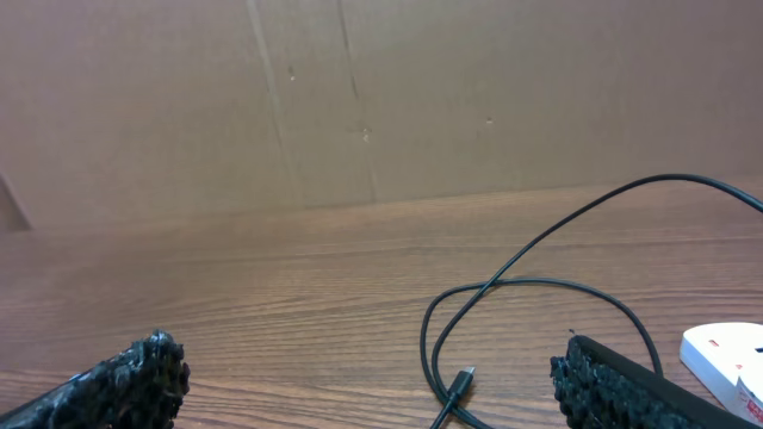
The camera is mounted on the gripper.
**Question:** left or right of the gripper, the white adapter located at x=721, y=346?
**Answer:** right

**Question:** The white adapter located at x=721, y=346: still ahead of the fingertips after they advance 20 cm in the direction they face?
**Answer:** no

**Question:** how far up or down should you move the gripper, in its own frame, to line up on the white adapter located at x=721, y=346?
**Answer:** down by 12.3 cm

